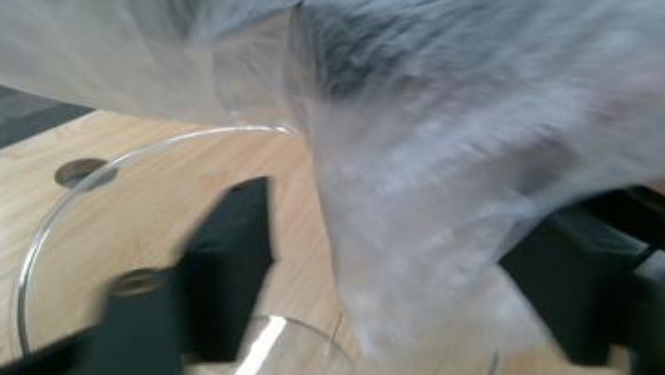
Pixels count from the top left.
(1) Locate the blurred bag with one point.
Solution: [439, 146]
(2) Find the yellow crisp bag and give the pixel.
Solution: There isn't a yellow crisp bag in this view.
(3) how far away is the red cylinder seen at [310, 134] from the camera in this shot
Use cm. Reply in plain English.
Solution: The camera can't see the red cylinder from here.
